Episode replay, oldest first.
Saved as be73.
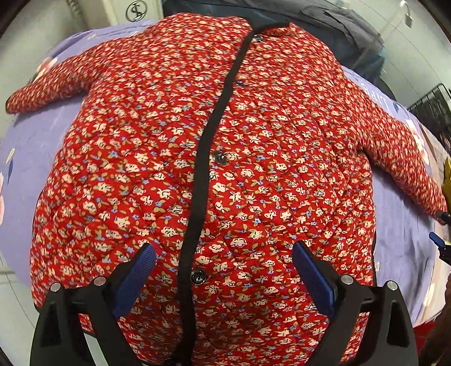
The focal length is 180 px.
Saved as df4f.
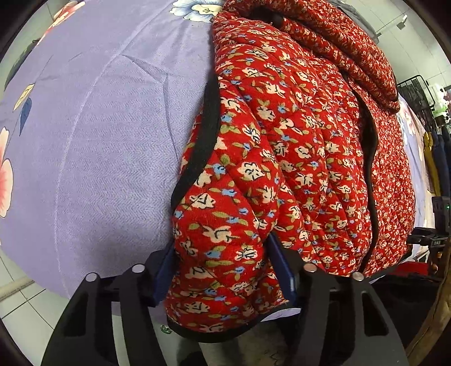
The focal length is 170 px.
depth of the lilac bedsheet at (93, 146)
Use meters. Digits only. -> 0.094
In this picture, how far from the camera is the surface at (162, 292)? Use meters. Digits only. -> 0.065
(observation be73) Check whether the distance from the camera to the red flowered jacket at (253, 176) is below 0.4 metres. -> Yes
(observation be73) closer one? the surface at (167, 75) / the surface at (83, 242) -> surface at (83, 242)
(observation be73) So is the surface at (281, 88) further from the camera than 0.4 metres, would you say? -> No
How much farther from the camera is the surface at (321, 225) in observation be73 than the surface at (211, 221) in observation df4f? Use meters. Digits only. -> 0.102
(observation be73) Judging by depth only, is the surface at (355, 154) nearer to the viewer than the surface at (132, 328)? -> No
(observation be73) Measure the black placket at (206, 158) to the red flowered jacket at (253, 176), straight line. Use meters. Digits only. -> 0.052
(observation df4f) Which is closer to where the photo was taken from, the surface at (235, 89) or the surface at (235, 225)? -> surface at (235, 225)
